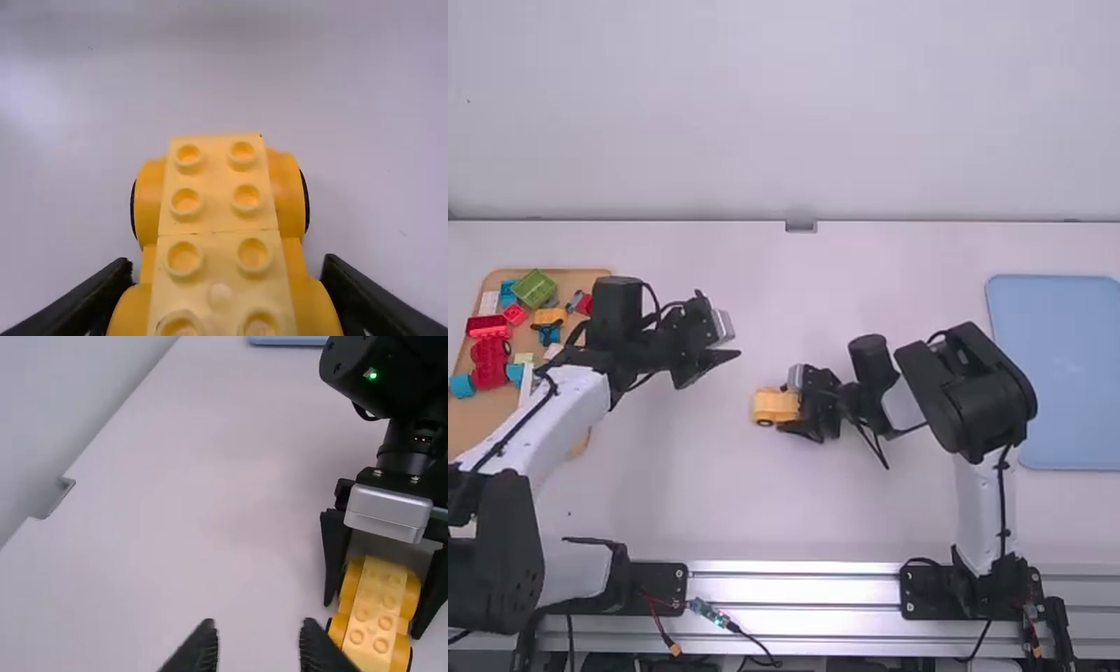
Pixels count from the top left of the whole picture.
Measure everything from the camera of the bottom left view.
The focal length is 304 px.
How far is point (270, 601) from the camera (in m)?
0.273
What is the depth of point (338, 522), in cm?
22.7
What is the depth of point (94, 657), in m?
0.273
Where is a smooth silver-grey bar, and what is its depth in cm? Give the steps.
Pixel: (387, 515)
Edges: (348, 504), (427, 523)
Size in the image = √((427 − 348)² + (523 − 504)²) = 81 px
True size ≈ 4.4 cm
Distance = focal length × true size ÷ size in the image = 304 × 4.4 ÷ 81 = 16.5 cm
